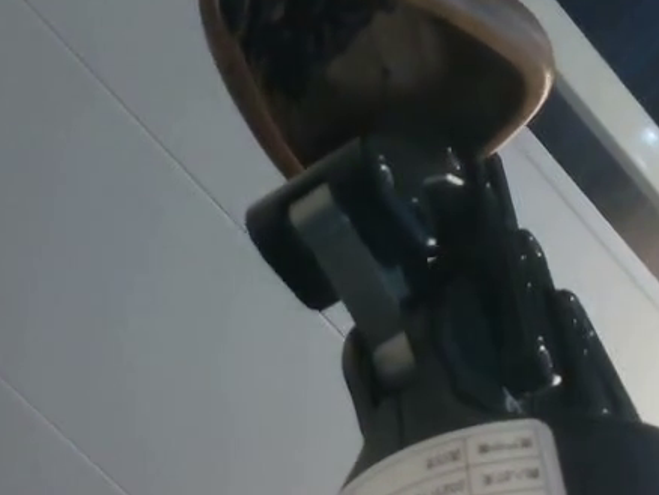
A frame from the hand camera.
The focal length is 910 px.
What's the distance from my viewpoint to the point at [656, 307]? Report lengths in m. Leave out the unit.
1.45
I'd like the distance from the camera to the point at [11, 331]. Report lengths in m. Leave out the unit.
1.36
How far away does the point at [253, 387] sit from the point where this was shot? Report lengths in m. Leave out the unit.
1.41
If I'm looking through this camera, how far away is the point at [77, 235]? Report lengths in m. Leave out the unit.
1.36
